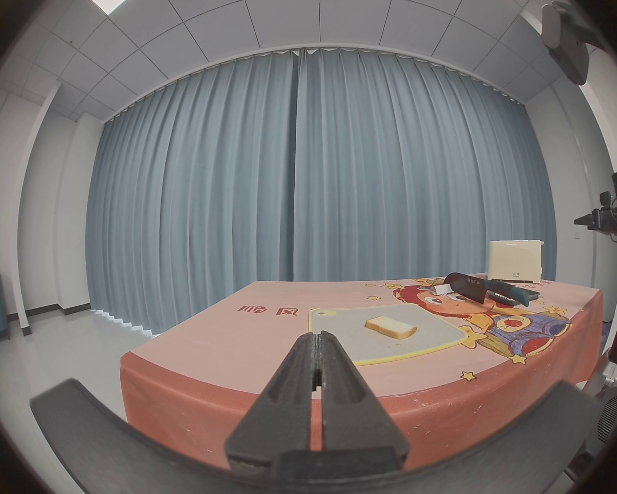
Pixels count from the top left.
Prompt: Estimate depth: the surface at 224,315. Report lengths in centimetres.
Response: I'd say 35.7 cm.

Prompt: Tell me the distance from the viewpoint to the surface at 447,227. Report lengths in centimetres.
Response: The depth is 115.9 cm.

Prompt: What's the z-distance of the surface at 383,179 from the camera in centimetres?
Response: The depth is 117.7 cm.

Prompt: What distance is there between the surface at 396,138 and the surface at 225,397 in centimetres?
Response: Approximately 164.3 cm.

